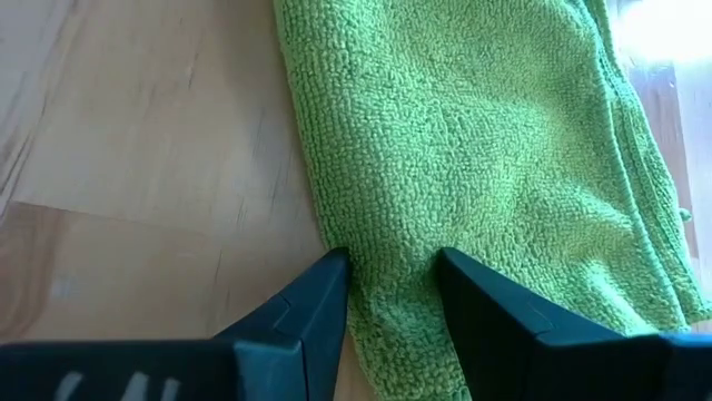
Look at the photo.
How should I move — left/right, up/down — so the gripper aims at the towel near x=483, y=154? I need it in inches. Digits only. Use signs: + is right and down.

1.3, -1.1

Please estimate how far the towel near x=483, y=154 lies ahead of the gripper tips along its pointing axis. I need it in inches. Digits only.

1.2

